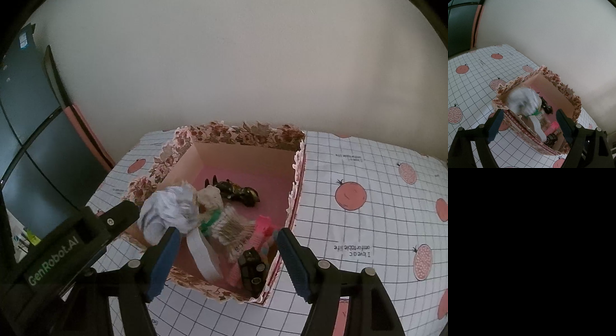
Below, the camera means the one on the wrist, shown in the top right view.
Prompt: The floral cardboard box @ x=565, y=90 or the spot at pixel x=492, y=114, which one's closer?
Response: the spot at pixel x=492, y=114

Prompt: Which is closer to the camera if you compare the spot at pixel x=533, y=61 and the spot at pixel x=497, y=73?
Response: the spot at pixel x=497, y=73

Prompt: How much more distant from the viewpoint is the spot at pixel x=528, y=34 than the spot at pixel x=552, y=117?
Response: 0.215 meters

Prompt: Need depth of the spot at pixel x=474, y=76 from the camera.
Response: 0.269 meters

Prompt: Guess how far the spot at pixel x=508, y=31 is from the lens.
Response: 0.584 meters

